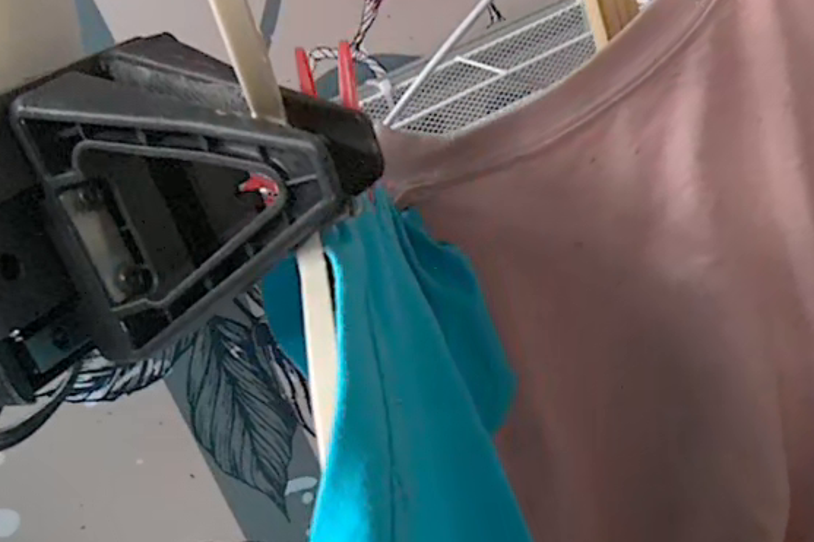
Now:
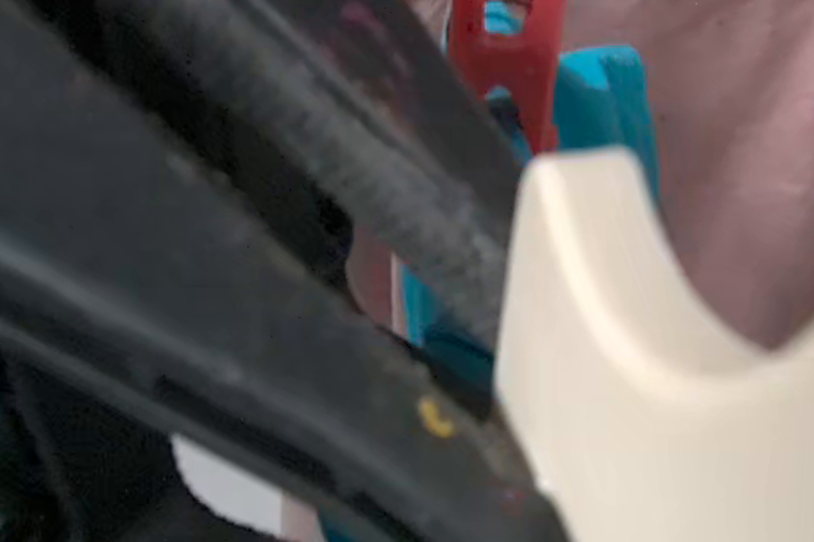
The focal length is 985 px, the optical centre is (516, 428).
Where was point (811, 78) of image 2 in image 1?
[696, 178]
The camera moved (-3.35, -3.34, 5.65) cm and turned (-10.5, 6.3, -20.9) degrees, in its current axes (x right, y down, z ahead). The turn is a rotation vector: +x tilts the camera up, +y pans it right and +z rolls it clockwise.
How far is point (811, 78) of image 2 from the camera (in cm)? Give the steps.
In image 1: (696, 178)
Lens distortion: small, but non-square pixels can throw off triangulation
Estimated depth ≈ 39.9 cm
